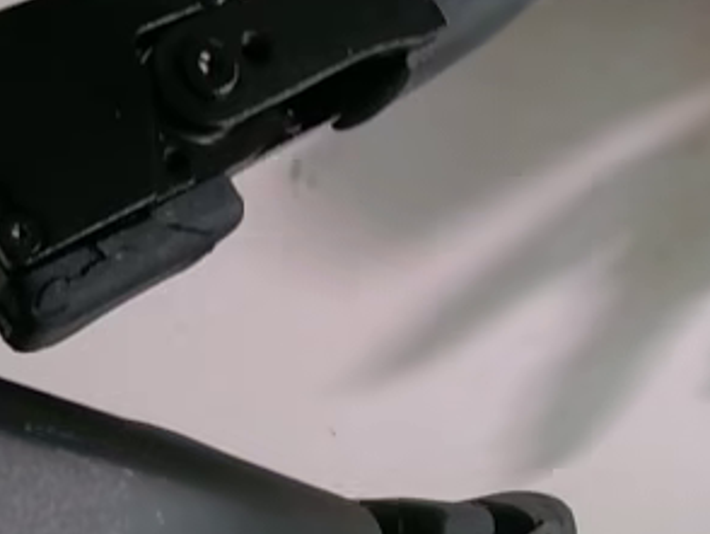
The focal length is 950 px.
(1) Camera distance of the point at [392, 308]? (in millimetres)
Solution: 385 mm.
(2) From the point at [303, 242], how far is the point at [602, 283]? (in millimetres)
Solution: 134 mm.
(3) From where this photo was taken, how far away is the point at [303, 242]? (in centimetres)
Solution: 35.1 cm.
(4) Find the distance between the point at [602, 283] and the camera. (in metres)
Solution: 0.403 m.
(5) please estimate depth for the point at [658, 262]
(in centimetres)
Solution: 39.9 cm.
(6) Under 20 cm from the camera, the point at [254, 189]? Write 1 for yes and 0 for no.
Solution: 0
